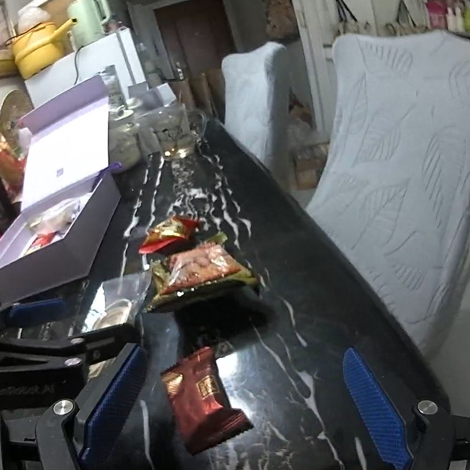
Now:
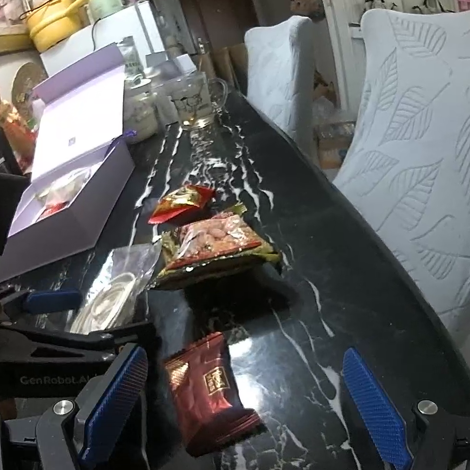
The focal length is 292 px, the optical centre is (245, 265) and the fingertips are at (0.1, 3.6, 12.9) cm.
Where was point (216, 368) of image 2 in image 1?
[207, 377]
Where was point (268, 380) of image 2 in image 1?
[252, 385]
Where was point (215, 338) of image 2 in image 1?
[204, 352]
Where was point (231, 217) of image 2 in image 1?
[214, 247]
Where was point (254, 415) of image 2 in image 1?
[242, 414]
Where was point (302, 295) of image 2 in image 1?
[278, 312]
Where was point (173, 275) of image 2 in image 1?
[166, 299]
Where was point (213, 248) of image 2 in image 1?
[199, 275]
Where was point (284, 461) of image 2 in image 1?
[270, 452]
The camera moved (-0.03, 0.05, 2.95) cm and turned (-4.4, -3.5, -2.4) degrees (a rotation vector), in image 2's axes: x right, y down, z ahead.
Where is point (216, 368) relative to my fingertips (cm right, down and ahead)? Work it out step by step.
Match in image 1: (207, 377)
Lens distortion: too large to triangulate
Depth ~ 15.1 cm
Right of the camera ~ -1.5 cm
Down from the camera ~ 5.6 cm
Offset = (right, down, depth) - fingertips = (-1.5, 5.6, 15.1) - (0.1, 3.6, 12.9) = (-1.6, 2.0, 2.2) cm
Would the fingertips close on that exact spot? no
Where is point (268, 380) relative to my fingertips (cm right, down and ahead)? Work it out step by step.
Match in image 1: (252, 385)
Lens distortion: too large to triangulate
Depth ~ 15.2 cm
Right of the camera ~ 1.3 cm
Down from the camera ~ 6.4 cm
Offset = (right, down, depth) - fingertips = (1.3, 6.4, 15.2) - (0.1, 3.6, 12.9) = (1.2, 2.8, 2.3) cm
Would the fingertips close on that exact spot? no
